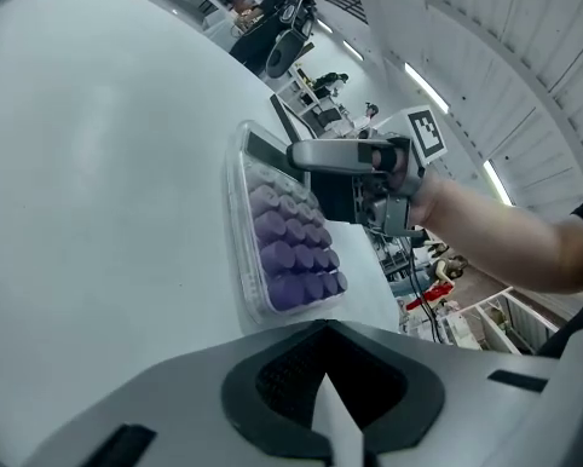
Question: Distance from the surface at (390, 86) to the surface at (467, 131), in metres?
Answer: 2.38m

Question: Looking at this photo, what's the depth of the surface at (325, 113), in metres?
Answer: 4.02m

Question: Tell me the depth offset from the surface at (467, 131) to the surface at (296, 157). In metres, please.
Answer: -1.96m

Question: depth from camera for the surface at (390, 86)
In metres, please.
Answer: 3.39m

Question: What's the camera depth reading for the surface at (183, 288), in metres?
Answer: 0.09m

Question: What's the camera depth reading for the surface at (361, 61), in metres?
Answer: 3.69m

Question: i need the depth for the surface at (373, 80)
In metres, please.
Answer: 3.55m

